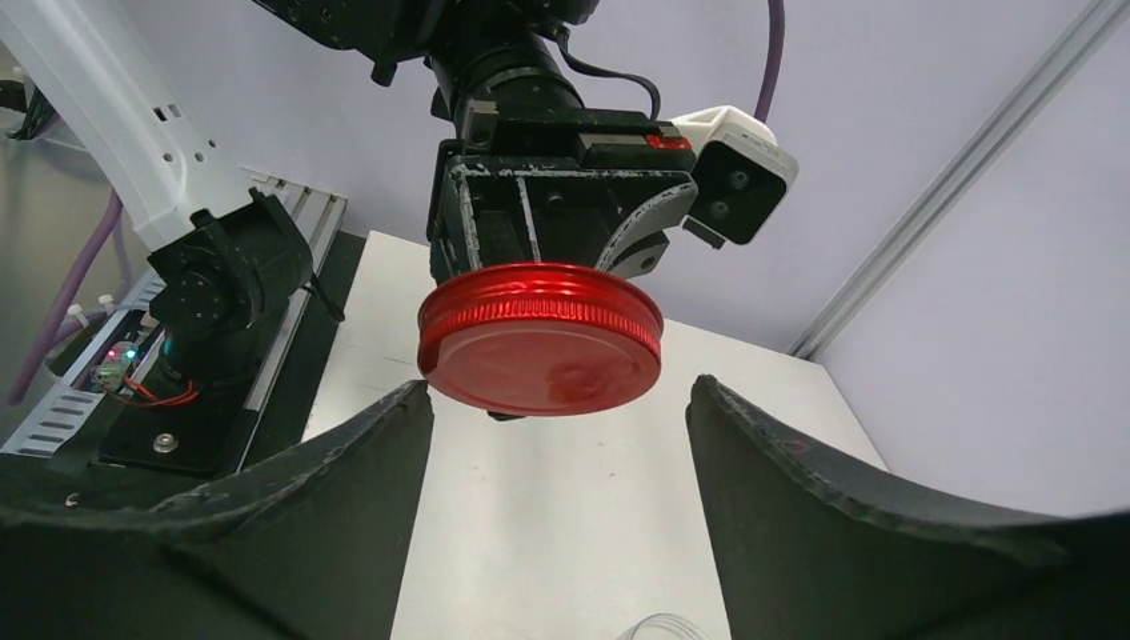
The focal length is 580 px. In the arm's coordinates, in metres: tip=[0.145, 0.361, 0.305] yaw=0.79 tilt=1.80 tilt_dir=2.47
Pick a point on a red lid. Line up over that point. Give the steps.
Red lid: pixel (539, 330)
Going straight down, the gripper lands: below the picture
Error right in the picture ≈ -0.016 m
Error up in the picture ≈ -0.014 m, after correcting for the viewing angle (in raw pixels, the point is above the landing spot)
Picture right, in the arm's axes = (cos(yaw), sin(yaw)) = (cos(0.79), sin(0.79)) = (0.704, 0.710)
Picture up, in the arm's axes = (-sin(yaw), cos(yaw)) = (-0.710, 0.704)
Move = error right × picture right + error up × picture up = -0.016 × (0.704, 0.710) + (-0.014) × (-0.710, 0.704) = (-0.001, -0.021) m
Target = tip + move = (0.145, 0.361) + (-0.001, -0.021) = (0.144, 0.340) m
Distance to move = √((-0.001)² + (-0.021)²) = 0.021 m
Lined up before moving (within 0.02 m)? 0.021 ≥ 0.02, so no
